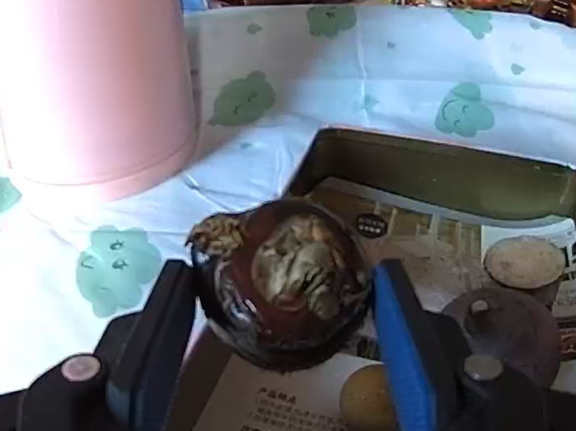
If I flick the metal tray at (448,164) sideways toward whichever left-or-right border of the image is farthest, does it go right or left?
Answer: left
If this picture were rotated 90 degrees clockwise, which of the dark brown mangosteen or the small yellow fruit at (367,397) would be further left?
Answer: the small yellow fruit
